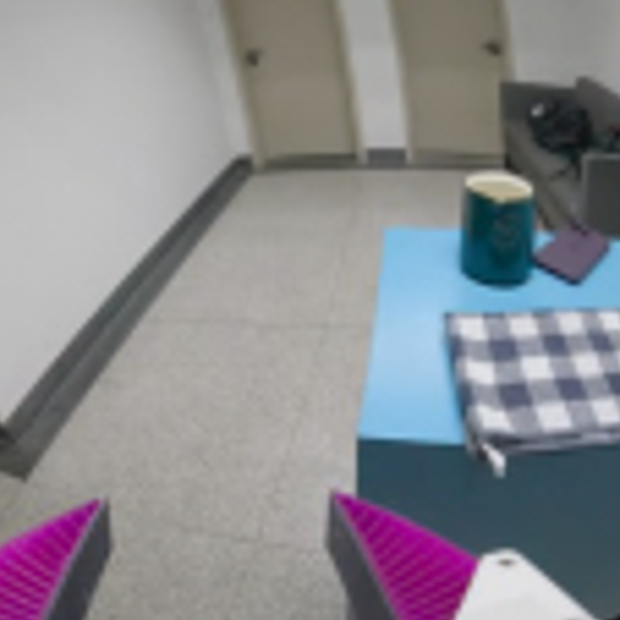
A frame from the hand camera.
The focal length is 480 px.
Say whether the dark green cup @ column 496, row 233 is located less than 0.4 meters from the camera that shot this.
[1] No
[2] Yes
[1]
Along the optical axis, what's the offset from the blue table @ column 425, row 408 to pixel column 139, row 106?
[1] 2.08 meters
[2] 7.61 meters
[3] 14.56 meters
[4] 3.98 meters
[1]
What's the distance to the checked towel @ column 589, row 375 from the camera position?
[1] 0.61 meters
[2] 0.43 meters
[2]
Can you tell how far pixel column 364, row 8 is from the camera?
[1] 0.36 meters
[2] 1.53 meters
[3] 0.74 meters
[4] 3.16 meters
[4]
